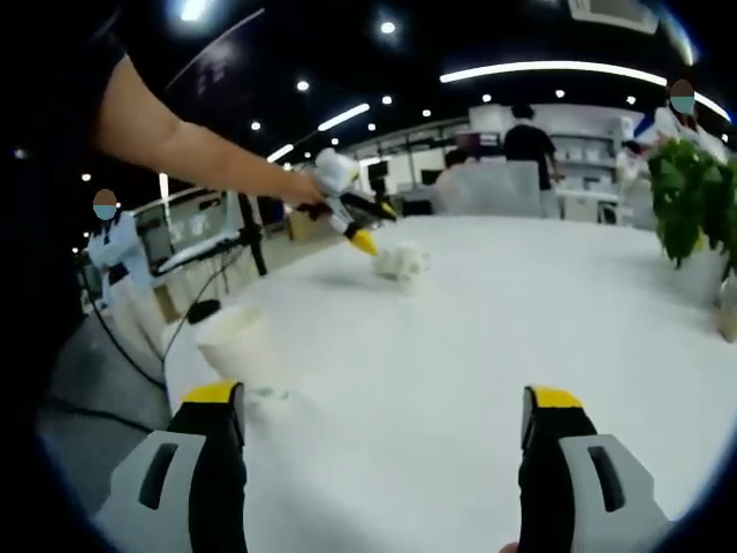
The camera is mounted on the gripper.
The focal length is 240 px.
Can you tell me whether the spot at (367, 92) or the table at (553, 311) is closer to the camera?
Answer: The table at (553, 311)
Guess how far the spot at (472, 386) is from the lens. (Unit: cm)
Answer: 20.5 centimetres
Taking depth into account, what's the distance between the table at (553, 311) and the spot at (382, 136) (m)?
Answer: 6.136 metres
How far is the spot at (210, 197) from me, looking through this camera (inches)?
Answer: 194.3 inches
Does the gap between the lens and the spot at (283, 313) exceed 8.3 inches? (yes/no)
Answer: Yes
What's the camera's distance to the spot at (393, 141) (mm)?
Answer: 5290 millimetres
